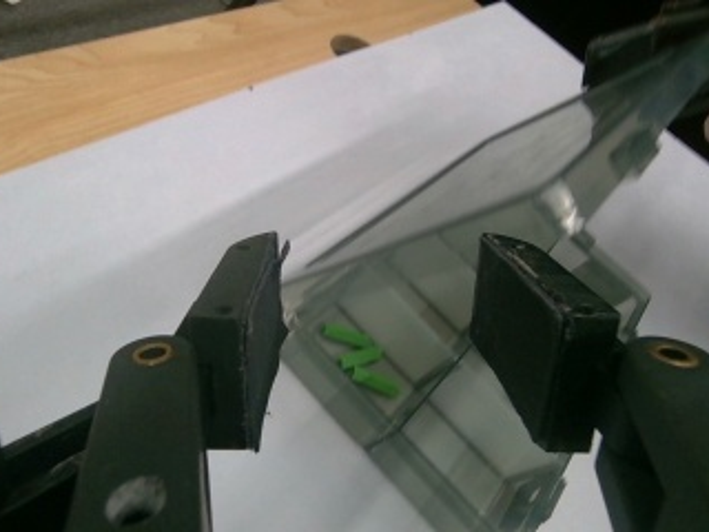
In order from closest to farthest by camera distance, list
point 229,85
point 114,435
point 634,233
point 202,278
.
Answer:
point 114,435 < point 202,278 < point 229,85 < point 634,233

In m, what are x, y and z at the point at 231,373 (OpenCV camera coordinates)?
(-0.019, 0.017, 0.074)

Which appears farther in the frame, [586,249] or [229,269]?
[586,249]

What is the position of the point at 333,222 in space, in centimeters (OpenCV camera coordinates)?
(-1.3, -2.6, 29.4)

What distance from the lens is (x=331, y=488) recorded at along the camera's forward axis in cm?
21.3

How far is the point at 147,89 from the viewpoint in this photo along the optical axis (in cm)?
32.2

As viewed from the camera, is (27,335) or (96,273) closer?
(27,335)

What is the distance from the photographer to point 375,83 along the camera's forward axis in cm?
38.8

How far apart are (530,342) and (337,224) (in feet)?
0.716

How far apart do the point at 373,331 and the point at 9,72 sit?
27.7 cm

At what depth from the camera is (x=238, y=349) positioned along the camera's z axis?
2.89 inches

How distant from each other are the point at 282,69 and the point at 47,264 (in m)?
0.251

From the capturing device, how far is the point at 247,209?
0.902 feet

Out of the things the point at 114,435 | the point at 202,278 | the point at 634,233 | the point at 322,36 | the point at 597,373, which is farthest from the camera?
the point at 322,36

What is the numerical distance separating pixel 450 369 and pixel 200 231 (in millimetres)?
148

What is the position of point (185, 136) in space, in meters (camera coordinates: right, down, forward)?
(-0.103, -0.079, 0.286)

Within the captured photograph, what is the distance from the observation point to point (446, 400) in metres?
0.243

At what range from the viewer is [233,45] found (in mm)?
382

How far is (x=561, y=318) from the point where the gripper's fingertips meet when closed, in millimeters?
47

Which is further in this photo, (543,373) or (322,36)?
(322,36)

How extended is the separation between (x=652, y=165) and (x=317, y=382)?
42.7 cm

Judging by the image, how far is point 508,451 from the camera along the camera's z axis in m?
0.231

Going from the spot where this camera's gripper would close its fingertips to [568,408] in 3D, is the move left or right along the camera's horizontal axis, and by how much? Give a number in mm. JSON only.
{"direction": "right", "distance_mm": 30}

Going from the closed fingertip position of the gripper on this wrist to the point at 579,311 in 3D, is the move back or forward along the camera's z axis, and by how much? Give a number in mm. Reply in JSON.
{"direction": "back", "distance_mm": 38}

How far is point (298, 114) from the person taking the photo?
334mm

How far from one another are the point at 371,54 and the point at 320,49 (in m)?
0.049

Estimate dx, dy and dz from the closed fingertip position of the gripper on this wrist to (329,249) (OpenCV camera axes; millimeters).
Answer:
(-20, -16, 169)
